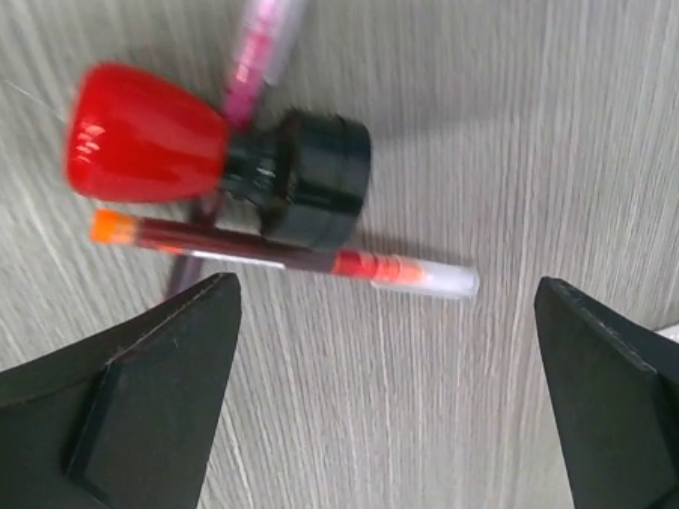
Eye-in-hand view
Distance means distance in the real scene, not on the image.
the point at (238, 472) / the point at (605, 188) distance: 20.2 cm
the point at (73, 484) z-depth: 8.0 cm
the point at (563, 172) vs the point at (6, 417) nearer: the point at (6, 417)
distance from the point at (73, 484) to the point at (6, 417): 1.8 cm
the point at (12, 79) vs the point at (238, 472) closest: the point at (12, 79)
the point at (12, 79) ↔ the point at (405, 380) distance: 18.9 cm
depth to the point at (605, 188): 23.7 cm
